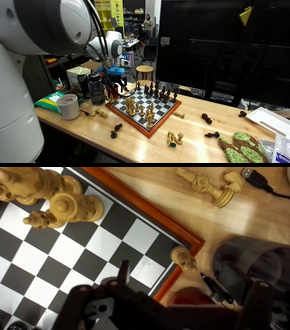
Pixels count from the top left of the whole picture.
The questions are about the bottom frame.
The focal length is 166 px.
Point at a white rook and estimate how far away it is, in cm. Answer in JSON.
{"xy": [71, 207], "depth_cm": 13.7}
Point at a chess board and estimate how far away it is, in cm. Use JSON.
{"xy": [66, 245], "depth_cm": 24.6}
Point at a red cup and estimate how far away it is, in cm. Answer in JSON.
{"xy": [191, 296], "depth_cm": 26.5}
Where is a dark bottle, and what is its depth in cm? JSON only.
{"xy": [229, 249], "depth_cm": 25.6}
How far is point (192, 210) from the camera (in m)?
0.261
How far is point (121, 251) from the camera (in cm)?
25.1
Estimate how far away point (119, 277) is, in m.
0.123
